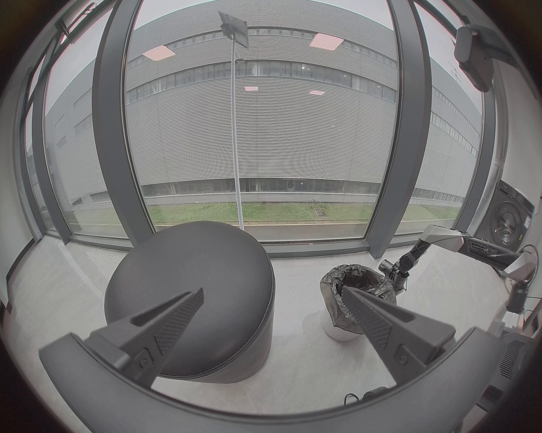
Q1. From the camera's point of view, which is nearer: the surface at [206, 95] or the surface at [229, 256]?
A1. surface at [229, 256]

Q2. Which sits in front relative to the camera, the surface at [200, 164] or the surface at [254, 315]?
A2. surface at [254, 315]

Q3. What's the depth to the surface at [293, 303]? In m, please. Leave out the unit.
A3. 0.598

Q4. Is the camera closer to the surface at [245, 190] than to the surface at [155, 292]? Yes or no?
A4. no

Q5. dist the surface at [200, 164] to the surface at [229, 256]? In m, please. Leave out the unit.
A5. 0.579

